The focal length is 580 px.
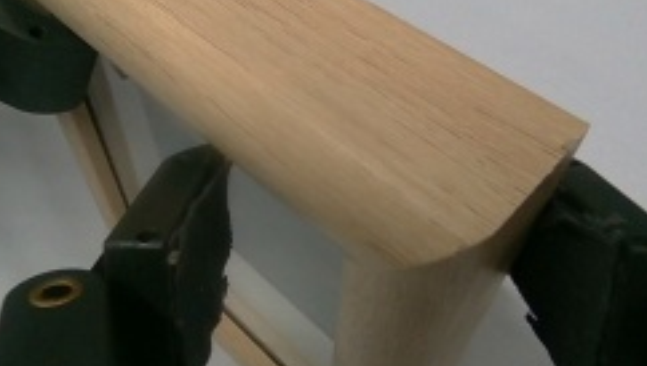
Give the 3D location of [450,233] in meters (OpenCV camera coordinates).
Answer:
(0.013, 0.005, 0.061)

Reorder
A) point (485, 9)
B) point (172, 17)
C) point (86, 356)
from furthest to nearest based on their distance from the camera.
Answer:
point (485, 9) → point (172, 17) → point (86, 356)

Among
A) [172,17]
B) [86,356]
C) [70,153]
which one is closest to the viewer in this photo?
[86,356]

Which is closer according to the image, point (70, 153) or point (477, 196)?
point (477, 196)

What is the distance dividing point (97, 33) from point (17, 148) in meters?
0.158

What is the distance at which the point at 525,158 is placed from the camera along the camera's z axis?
67mm

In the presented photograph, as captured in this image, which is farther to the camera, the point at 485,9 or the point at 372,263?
the point at 485,9

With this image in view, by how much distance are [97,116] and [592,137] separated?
18.1 centimetres

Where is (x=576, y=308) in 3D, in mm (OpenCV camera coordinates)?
(32, 16, 76)

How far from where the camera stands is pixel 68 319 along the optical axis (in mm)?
60

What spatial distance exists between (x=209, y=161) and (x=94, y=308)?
2.8 centimetres

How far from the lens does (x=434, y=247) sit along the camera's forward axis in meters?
0.061

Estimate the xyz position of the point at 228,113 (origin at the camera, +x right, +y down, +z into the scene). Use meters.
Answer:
(-0.012, -0.009, 0.072)

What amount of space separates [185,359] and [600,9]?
269 mm

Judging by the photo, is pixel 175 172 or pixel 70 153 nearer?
pixel 175 172

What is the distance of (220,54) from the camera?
75 mm

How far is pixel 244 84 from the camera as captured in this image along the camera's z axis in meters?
0.072

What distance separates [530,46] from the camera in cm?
25.7

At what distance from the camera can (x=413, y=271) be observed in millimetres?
62

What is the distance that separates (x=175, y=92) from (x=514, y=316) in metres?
0.144

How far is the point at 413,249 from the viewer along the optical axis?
6.1 centimetres

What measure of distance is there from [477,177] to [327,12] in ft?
0.106

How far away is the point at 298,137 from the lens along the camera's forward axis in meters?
0.068
